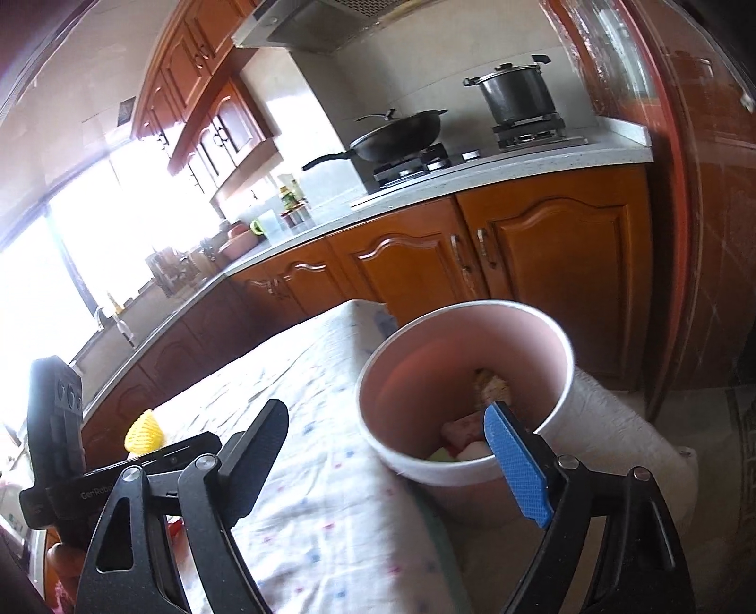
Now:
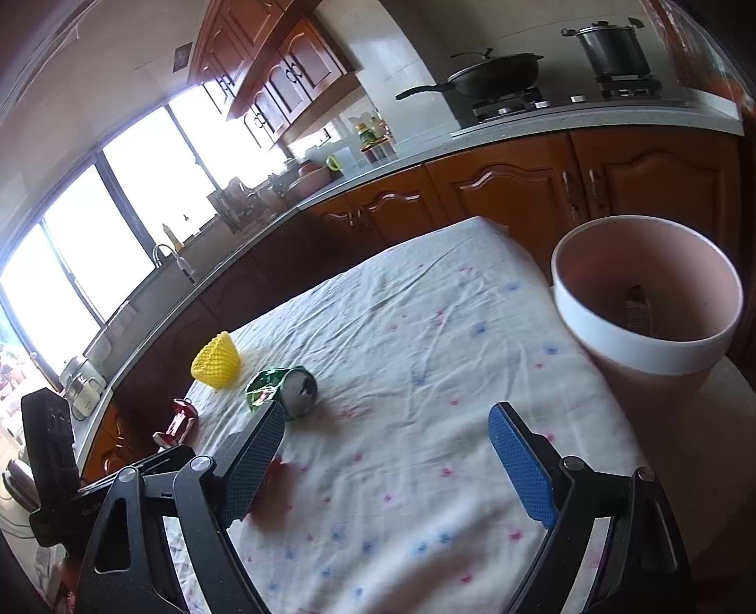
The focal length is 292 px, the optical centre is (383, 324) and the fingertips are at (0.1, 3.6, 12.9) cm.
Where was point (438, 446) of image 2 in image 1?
[264, 521]
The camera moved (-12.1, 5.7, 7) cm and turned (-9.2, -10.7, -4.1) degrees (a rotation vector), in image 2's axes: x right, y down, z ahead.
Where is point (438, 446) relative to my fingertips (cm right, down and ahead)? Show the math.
Match in image 1: (264, 521)
Lens distortion: too large to triangulate
Depth ≈ 19.4 cm
Right of the camera ≈ 3.9 cm
Down from the camera ≈ 8.8 cm
Offset = (right, down, depth) - fingertips = (3.9, 8.8, 19.4) - (0.1, 3.6, 12.9) = (3.8, 5.2, 6.5) cm
Would closing now pinch that exact spot? no
